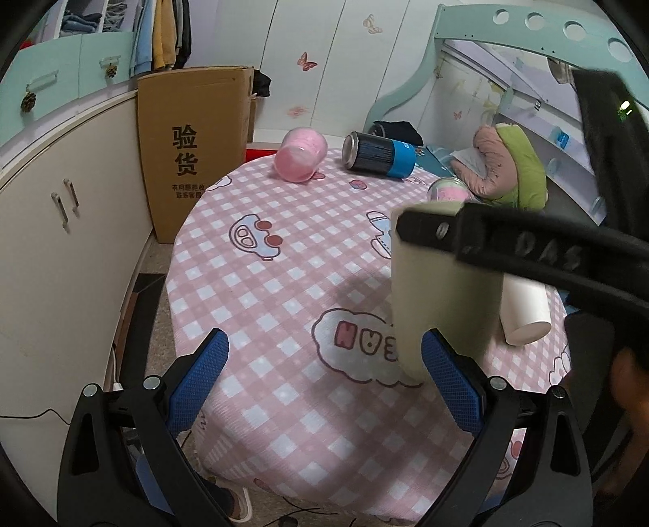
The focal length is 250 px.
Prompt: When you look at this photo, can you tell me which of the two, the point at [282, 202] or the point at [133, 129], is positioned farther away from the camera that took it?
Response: The point at [133, 129] is the more distant one.

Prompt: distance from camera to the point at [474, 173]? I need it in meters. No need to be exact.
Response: That's 1.34 meters.

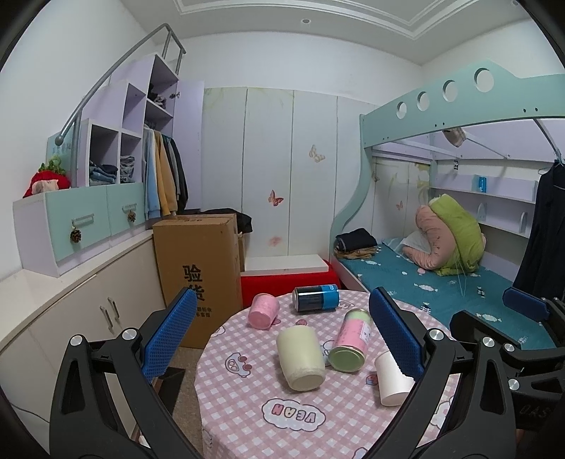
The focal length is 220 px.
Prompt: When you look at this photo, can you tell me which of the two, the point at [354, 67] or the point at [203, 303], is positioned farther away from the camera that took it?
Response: The point at [354, 67] is the more distant one.

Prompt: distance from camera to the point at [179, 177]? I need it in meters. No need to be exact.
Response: That's 1.43 meters.

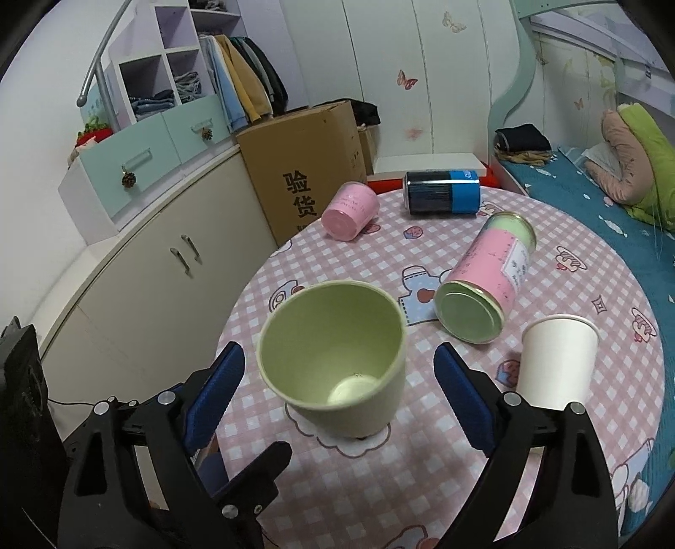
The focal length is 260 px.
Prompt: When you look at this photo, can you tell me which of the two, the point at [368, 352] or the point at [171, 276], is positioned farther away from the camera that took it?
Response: The point at [171, 276] is the more distant one.

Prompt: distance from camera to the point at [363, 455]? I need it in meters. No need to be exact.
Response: That's 0.16 meters.

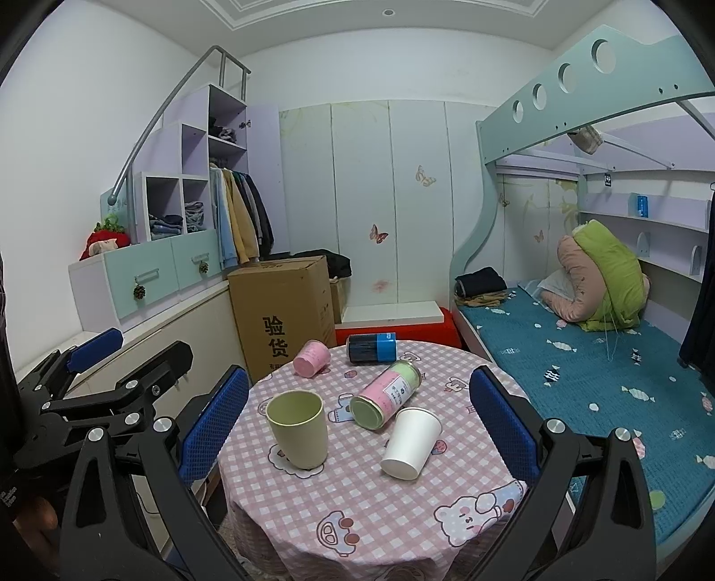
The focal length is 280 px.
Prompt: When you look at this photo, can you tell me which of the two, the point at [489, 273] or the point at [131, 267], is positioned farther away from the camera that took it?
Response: The point at [489, 273] is the more distant one.

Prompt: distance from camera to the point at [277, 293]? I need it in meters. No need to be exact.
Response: That's 1.23 meters.

